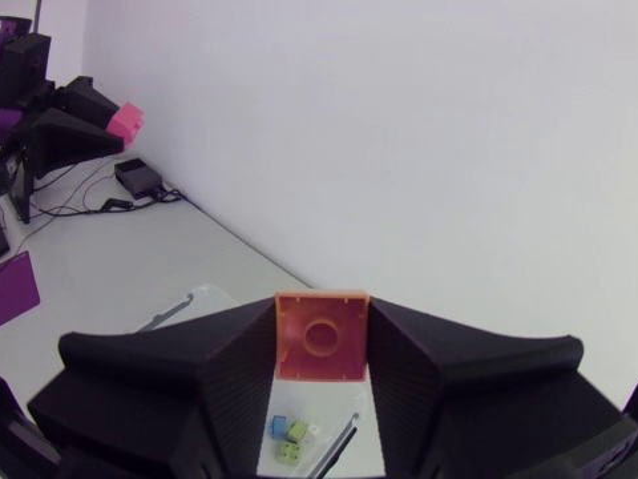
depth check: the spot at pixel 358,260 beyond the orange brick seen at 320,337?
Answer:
yes
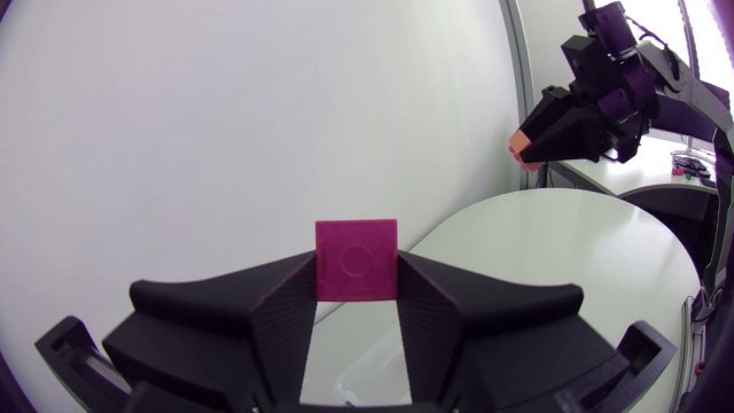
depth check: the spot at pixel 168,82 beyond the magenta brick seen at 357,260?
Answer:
yes
